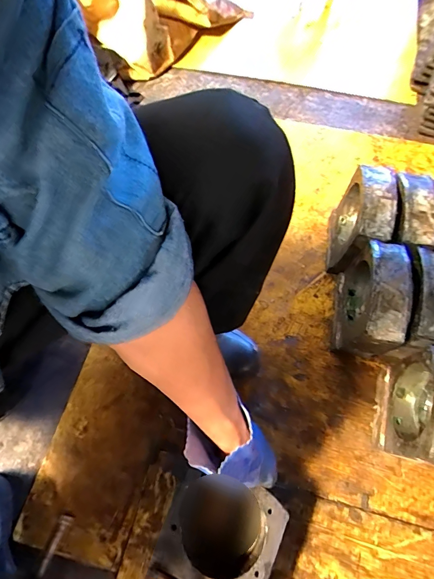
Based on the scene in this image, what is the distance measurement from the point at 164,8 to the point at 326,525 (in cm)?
129.2

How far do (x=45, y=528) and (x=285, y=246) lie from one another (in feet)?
2.247

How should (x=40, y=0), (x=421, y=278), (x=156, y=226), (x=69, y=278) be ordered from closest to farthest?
1. (x=40, y=0)
2. (x=69, y=278)
3. (x=156, y=226)
4. (x=421, y=278)

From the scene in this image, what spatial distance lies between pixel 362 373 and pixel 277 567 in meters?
0.355

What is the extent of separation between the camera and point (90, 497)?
0.579 metres

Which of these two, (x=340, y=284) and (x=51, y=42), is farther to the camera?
(x=340, y=284)

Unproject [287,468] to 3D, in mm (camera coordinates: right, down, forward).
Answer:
(124, 315, 604)

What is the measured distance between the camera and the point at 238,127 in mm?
271

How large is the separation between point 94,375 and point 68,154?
22.40 inches

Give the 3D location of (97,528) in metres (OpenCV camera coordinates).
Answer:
(-0.194, 0.389, 0.561)

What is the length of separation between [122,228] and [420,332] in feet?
1.637

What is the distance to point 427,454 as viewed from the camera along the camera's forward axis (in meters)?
0.463

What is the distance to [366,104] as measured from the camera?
0.831 metres

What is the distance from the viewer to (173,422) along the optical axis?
2.071 ft

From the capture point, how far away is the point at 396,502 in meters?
0.584

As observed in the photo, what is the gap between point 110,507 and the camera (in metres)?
0.575

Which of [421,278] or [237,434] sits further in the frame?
[421,278]

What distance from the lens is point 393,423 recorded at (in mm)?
580

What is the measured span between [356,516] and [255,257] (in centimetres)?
50.0

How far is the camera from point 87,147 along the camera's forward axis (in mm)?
173

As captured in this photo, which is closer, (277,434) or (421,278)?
(421,278)

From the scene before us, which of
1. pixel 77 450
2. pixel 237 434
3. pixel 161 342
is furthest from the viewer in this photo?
pixel 77 450

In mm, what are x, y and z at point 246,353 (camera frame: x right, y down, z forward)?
(55, 118, 638)
